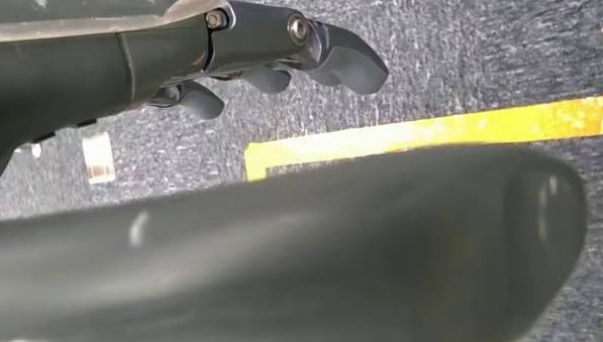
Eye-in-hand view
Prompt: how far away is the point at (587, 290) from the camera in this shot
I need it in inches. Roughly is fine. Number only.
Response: 23

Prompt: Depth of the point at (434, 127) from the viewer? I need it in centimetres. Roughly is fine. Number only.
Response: 67

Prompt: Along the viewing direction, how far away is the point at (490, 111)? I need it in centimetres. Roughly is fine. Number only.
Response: 62

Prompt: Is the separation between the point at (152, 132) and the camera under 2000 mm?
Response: Yep.

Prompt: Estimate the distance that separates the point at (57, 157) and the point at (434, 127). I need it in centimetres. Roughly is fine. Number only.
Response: 119

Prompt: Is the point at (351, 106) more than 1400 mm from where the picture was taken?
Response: Nope.

